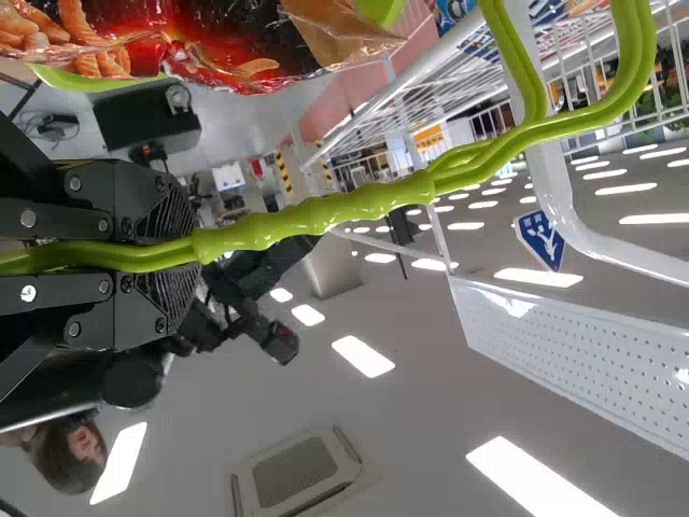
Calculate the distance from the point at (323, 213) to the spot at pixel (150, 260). about 62 millimeters
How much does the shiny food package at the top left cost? I can't tell from the photo.
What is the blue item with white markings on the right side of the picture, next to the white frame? It is a blue sign with white arrow-like markings.
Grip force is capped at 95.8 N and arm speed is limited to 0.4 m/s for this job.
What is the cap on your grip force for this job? 95.8 N
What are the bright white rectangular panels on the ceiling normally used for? Lighting the room.
